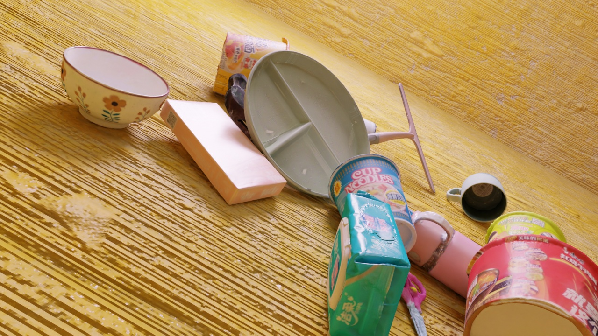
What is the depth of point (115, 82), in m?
0.455
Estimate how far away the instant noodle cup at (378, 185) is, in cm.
52.3
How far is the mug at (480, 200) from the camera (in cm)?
88.2
